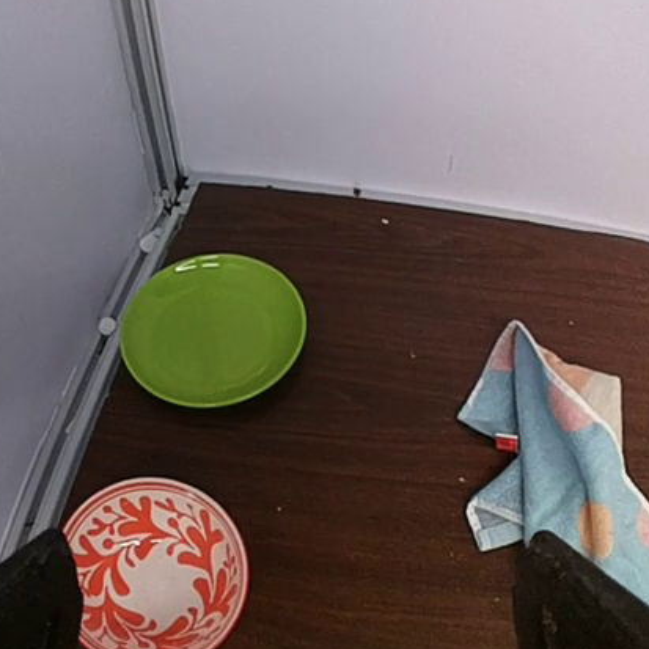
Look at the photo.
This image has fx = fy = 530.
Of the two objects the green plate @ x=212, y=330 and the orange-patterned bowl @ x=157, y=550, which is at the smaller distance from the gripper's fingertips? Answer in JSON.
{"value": "orange-patterned bowl"}
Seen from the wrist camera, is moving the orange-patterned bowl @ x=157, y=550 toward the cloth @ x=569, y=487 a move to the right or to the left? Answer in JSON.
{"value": "right"}
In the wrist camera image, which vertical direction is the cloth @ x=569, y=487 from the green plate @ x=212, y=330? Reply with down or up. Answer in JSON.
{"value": "down"}
